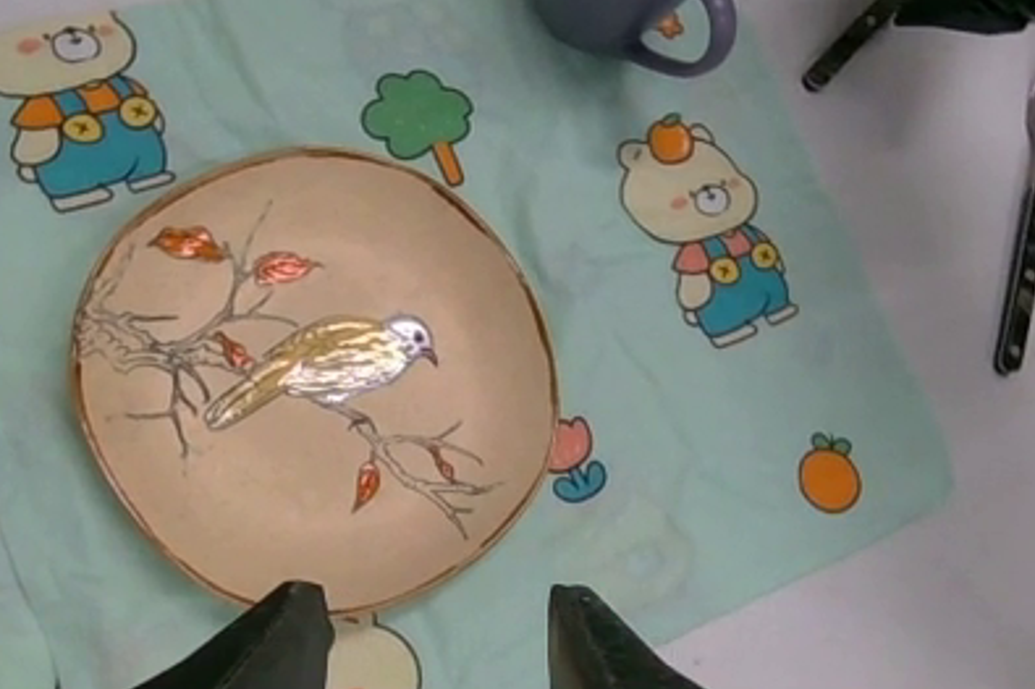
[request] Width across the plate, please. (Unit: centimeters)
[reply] 19.5 cm.
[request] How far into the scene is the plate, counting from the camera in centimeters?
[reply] 43.8 cm.
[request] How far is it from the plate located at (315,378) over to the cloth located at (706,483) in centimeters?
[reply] 18.9 cm.
